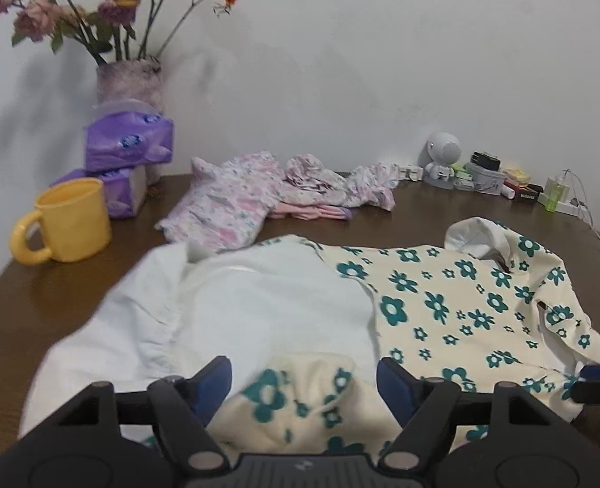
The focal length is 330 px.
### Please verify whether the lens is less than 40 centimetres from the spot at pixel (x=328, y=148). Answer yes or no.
no

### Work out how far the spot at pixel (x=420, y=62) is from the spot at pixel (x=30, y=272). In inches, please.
33 inches

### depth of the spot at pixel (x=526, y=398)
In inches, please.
3 inches

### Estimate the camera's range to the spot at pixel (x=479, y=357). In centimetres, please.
25 centimetres

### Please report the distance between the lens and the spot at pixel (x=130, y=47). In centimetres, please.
44 centimetres

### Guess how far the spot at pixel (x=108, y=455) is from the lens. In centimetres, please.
5 centimetres

